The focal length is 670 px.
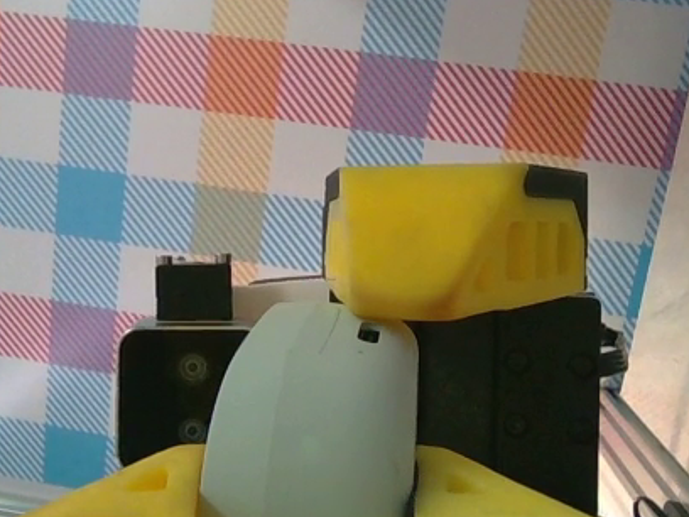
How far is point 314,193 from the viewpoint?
2.570 ft

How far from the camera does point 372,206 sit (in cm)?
10.9

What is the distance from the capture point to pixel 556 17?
733 millimetres

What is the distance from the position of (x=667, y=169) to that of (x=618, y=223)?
0.257 feet

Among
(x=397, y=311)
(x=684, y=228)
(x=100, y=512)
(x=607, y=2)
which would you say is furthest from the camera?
(x=607, y=2)

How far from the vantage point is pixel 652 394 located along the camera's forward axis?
68.3 cm

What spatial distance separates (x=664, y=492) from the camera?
2.066 feet

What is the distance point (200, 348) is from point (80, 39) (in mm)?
698

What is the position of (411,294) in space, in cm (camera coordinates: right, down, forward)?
(1.0, 0.5, 10.2)

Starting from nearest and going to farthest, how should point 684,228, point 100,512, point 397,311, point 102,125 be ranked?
point 100,512, point 397,311, point 684,228, point 102,125

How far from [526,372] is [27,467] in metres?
0.896

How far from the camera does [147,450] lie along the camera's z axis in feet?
0.587

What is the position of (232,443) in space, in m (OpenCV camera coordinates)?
(-0.014, 0.023, 0.081)

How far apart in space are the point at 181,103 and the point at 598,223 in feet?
1.649

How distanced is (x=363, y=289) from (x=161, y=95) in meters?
0.729

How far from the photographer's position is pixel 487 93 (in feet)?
2.469

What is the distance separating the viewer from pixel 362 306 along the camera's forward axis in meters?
0.100

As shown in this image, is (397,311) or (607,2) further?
(607,2)

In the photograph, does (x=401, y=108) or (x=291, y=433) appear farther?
(x=401, y=108)

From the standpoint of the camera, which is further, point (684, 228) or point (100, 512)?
point (684, 228)

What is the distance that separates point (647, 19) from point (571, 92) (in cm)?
10.7

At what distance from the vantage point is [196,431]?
0.181 m

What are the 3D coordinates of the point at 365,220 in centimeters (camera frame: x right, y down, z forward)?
(0.3, -0.6, 10.8)
